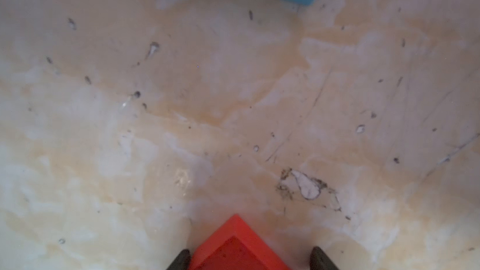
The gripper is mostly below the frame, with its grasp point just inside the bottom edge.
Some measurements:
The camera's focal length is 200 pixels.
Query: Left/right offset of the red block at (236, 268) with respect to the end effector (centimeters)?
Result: 0.5 centimeters to the left
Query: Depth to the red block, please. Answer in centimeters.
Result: 8.2 centimeters
